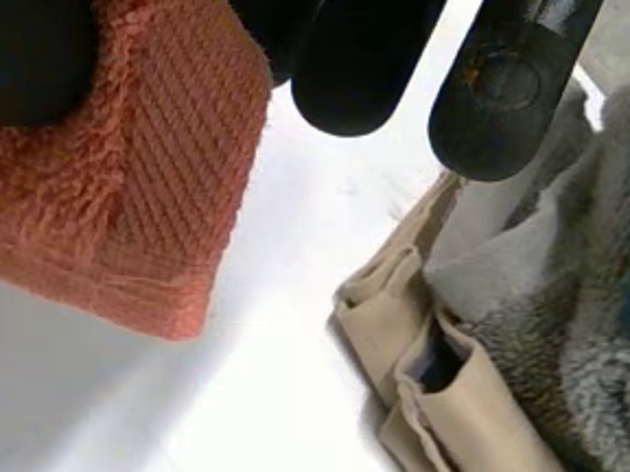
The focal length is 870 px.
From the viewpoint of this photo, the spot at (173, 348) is 0.22 m away.
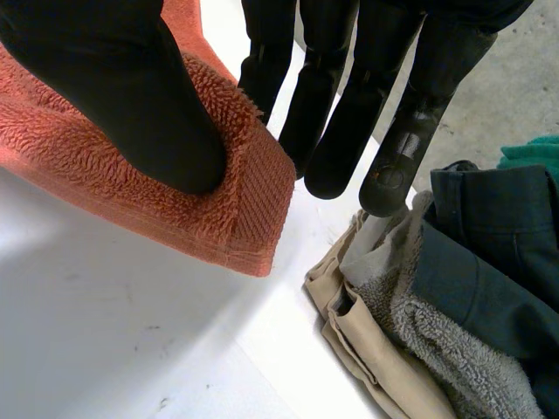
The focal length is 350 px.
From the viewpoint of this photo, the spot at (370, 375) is 0.23 m away.
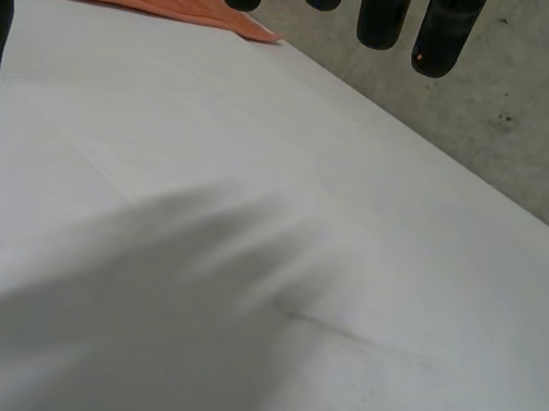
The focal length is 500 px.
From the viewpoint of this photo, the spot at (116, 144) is 0.25 m away.
